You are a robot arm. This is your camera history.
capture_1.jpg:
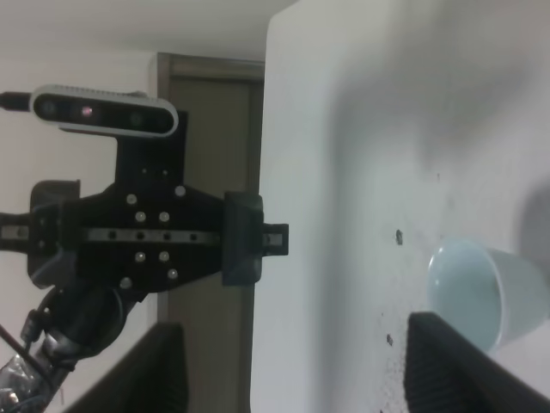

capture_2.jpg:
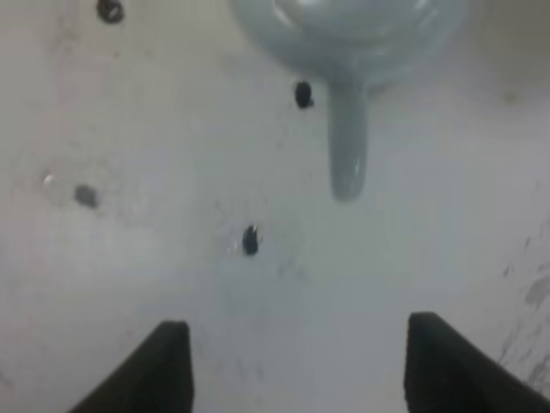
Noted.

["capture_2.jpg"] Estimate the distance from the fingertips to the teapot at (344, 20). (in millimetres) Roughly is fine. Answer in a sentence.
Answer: The gap from the gripper tips to the teapot at (344, 20) is around 129 mm.
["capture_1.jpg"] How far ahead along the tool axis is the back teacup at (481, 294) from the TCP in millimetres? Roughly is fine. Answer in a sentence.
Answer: The axial distance from the jaws to the back teacup at (481, 294) is 117 mm.
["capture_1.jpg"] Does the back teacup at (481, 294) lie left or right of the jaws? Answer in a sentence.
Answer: Relative to my fingers, the back teacup at (481, 294) is on my right.
